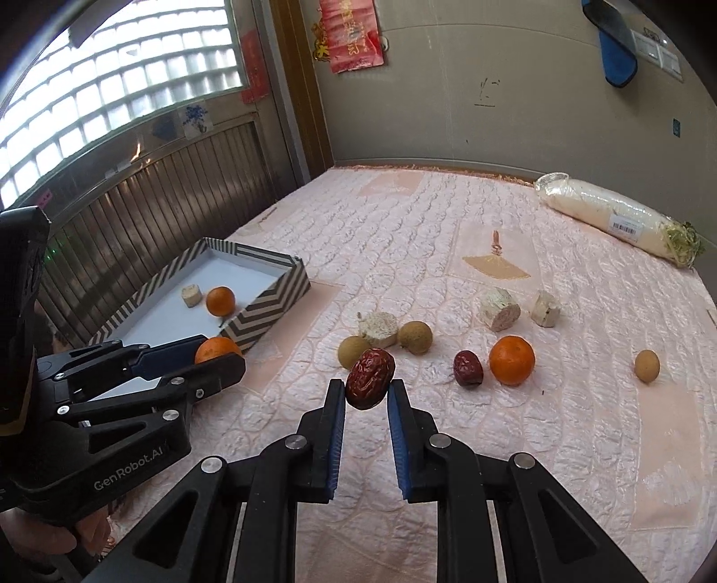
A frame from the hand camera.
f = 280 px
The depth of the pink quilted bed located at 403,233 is 33.6 centimeters.
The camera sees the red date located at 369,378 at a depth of 11.4 centimeters.
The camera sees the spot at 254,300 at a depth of 22.5 centimeters.
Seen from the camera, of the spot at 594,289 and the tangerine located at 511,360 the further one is the spot at 594,289.
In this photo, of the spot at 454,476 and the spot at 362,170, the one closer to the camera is the spot at 454,476.
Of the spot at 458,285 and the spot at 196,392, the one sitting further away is the spot at 458,285.
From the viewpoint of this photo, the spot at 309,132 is 66.3 centimeters away.
